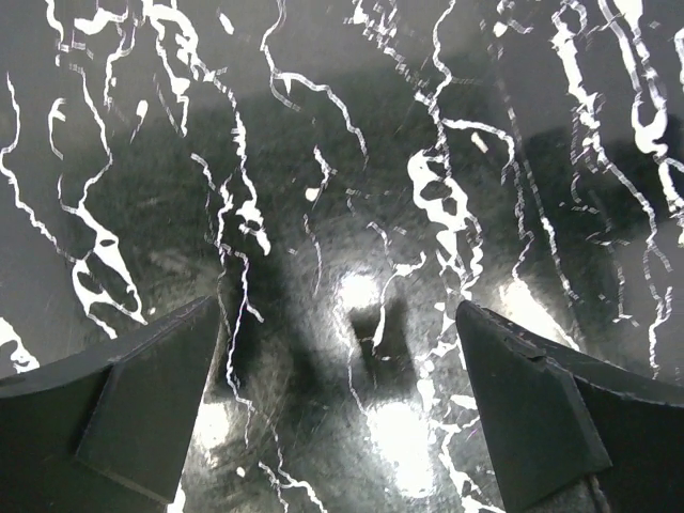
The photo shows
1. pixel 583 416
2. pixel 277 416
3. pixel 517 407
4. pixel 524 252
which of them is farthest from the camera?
pixel 524 252

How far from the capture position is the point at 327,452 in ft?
0.632

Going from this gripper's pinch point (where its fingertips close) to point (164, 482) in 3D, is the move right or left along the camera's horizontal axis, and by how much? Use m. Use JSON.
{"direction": "left", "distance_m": 0.045}

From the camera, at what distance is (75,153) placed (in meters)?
0.191

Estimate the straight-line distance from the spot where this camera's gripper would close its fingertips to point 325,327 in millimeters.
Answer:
50

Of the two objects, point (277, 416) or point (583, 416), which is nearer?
point (583, 416)

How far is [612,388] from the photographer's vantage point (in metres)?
0.073

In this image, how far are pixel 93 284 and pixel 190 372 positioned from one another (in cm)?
9.5

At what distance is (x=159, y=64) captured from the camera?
0.199 metres

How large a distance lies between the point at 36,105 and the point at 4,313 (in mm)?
96

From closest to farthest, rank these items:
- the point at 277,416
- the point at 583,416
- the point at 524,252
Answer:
the point at 583,416, the point at 277,416, the point at 524,252

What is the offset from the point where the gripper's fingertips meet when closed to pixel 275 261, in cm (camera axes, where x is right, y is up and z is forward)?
(-3.0, 1.9, 4.8)

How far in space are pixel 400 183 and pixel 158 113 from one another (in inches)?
4.77

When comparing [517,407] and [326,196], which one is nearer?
[517,407]

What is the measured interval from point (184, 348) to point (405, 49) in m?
0.183

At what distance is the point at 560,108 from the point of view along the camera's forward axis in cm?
22.2

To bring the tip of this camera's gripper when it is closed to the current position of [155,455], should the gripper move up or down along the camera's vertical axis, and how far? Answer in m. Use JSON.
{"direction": "down", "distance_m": 0.029}

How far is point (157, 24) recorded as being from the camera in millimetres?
201

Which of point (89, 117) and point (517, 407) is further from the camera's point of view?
point (89, 117)

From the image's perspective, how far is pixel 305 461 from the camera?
191 mm

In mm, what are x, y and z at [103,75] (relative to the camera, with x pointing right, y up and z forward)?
(-114, 88, 196)

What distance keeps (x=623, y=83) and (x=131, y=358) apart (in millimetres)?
271

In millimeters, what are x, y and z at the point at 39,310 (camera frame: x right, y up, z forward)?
(-136, -22, 184)

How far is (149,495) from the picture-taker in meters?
0.099

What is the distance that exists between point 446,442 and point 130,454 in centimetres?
15.2

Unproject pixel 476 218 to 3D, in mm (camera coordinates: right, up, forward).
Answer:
(67, 21, 211)

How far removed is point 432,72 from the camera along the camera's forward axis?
21.5 cm
